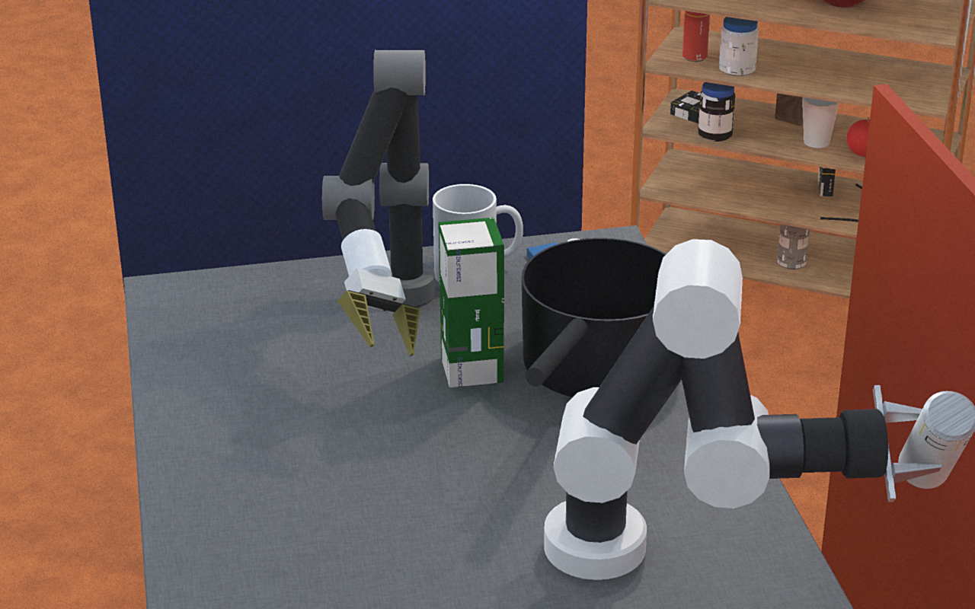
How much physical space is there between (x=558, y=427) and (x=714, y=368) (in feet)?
1.374

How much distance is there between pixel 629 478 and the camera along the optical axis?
1.884 meters

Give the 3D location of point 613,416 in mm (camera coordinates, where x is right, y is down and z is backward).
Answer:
(126, 112, -1867)

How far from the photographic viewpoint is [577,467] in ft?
6.189

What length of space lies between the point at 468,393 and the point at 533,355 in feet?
0.298

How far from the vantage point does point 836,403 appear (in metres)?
3.654

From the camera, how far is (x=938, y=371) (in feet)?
8.122

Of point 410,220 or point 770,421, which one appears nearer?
point 770,421

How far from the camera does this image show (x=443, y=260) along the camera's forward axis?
7.237 ft

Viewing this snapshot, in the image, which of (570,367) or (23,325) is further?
(23,325)

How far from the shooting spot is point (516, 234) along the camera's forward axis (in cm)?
247.6

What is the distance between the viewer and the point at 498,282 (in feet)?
7.214

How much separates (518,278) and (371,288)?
14.04 inches

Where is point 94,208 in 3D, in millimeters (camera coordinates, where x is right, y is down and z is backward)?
(-919, -226, -4364)

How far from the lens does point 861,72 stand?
3894 mm

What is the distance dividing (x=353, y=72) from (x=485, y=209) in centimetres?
47.9
